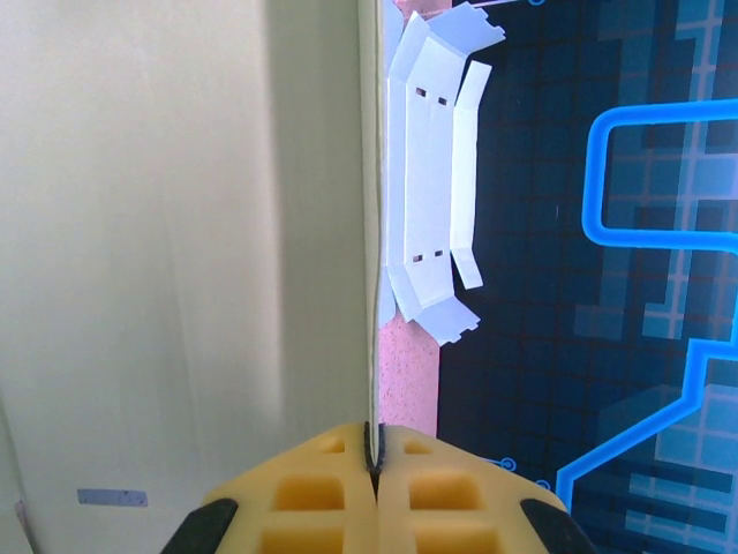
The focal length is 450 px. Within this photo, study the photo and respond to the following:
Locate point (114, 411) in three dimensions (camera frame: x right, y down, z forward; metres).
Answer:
(-0.110, 0.056, 0.192)

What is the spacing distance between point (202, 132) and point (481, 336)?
1.332ft

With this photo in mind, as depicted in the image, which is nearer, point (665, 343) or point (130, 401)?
point (130, 401)

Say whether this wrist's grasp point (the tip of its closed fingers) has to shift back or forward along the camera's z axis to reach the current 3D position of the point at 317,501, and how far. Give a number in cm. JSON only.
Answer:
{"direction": "back", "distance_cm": 2.2}

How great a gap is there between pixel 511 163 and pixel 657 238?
0.159 m

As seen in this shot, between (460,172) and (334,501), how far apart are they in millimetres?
439

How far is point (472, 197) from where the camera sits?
487 millimetres

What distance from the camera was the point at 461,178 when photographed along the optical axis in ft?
1.553

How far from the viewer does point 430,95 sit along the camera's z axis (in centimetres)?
40.5

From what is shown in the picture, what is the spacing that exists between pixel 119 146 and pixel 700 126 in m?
0.467

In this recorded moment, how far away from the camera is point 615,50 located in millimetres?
421

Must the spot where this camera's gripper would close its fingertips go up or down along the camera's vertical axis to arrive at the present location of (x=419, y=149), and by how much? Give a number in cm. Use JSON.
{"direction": "up", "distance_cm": 15.1}

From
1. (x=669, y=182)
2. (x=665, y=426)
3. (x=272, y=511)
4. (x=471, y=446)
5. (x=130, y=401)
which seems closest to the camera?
(x=272, y=511)

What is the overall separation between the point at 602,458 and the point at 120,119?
1.731 ft

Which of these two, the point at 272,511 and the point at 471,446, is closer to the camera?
the point at 272,511

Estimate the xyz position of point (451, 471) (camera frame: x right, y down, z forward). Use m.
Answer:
(0.013, 0.029, 0.070)

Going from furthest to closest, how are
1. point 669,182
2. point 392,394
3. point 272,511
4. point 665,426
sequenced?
point 665,426 → point 669,182 → point 392,394 → point 272,511

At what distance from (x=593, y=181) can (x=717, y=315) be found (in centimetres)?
17.0

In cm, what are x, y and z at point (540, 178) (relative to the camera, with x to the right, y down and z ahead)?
(17.5, -10.6, 46.4)

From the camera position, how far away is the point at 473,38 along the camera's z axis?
15.58 inches

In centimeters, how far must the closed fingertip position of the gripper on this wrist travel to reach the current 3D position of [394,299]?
27.4

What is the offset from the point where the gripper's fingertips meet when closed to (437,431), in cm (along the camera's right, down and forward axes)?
(8.0, 14.7, 45.6)

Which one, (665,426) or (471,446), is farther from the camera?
(471,446)

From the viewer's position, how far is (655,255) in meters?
0.434

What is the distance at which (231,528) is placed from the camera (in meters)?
0.056

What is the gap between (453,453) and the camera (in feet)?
0.249

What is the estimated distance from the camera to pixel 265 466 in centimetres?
7.1
